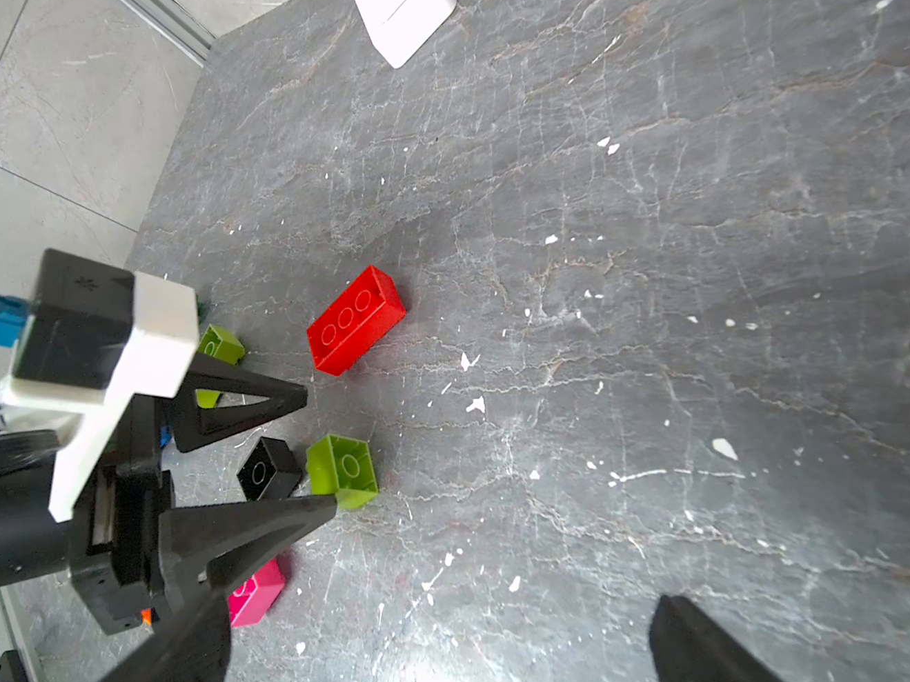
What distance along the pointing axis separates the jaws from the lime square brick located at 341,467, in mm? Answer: 140 mm
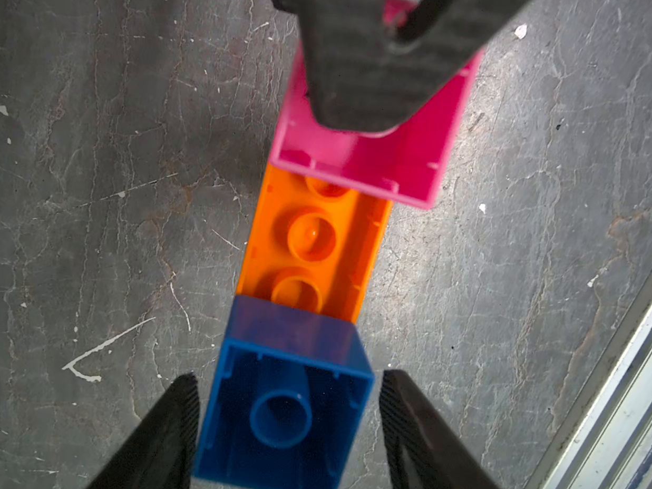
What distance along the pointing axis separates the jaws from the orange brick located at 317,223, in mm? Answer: 16 mm
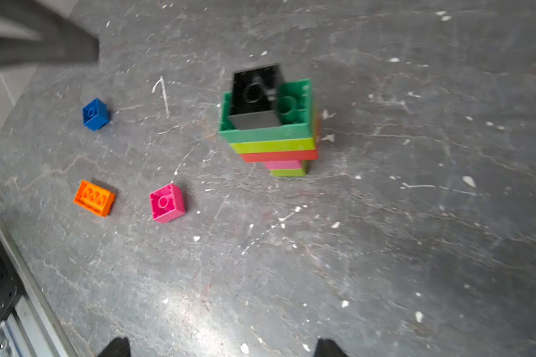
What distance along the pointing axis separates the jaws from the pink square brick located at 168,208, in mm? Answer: 205 mm
